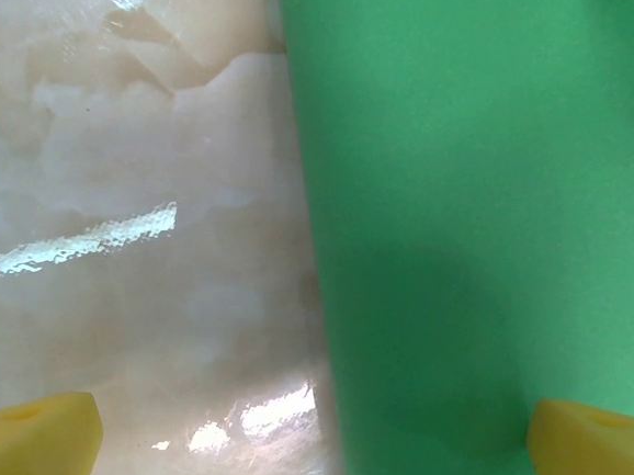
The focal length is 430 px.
Can you see if the green paper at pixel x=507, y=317 is left of the fingertips?
(a) No (b) Yes
a
